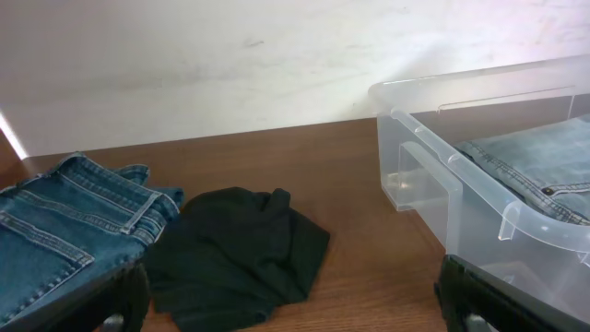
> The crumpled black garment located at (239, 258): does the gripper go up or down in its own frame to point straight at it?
In the gripper frame, the vertical direction toward the crumpled black garment located at (239, 258) is down.
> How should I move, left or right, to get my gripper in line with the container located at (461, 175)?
In the photo, the container located at (461, 175) is found to the right of the gripper.
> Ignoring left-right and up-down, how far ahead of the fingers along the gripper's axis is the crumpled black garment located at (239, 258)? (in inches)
The forward offset of the crumpled black garment located at (239, 258) from the gripper's fingertips along the tool axis is 5.9 inches.
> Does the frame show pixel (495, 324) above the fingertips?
No.
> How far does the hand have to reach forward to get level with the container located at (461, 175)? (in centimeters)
Along the tool axis, the container located at (461, 175) sits beyond the tool tip by 10.9 centimeters.
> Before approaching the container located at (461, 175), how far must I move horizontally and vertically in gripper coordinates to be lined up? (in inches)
In the gripper's frame, pointing the fingers straight at the container located at (461, 175) calls for a shift of 4.5 inches to the right and 0.9 inches down.
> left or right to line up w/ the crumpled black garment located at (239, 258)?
To center on the crumpled black garment located at (239, 258), the arm must translate left.
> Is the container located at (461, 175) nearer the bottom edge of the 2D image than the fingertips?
No.
